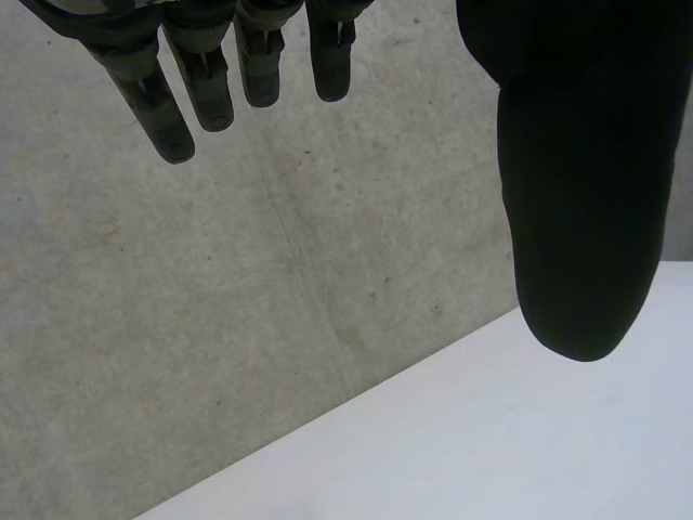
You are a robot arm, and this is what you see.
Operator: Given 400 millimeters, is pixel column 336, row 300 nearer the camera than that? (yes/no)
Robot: no
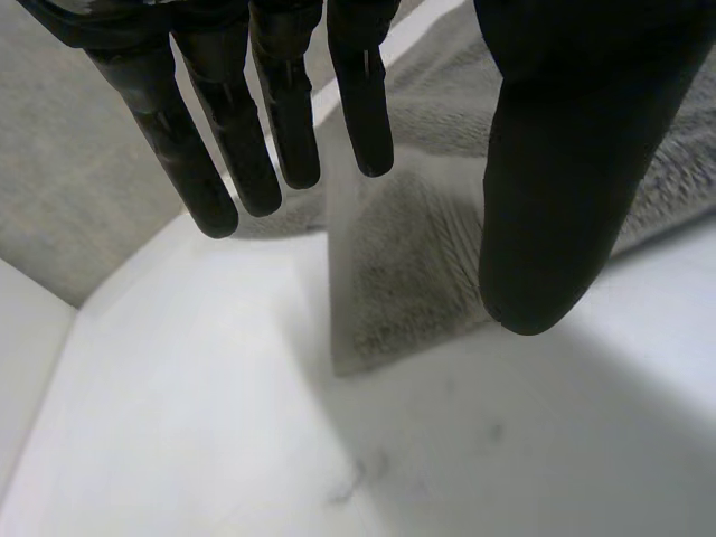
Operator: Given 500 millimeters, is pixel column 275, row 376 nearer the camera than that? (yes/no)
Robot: yes
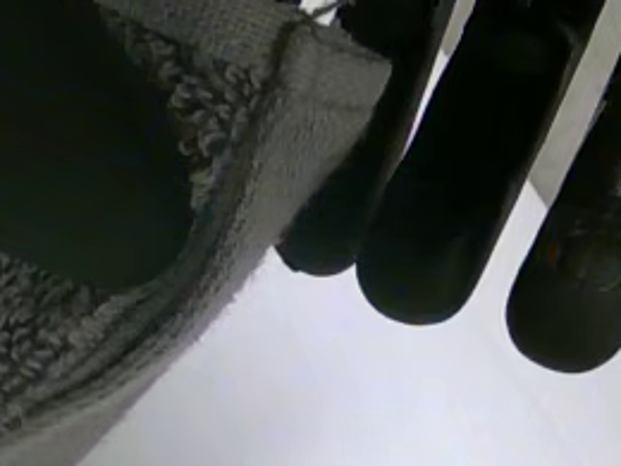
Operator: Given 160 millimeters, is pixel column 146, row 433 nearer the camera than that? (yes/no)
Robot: no
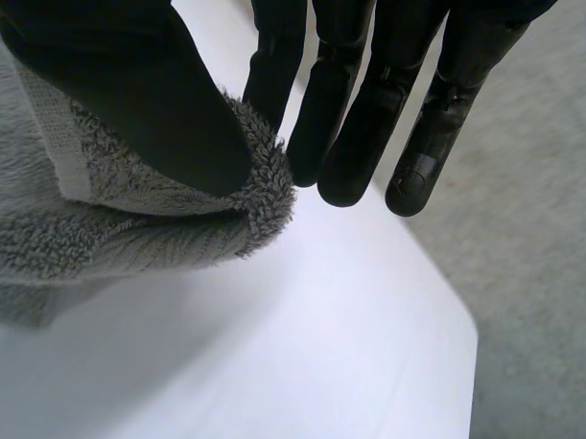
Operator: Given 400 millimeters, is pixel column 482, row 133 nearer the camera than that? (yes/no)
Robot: no
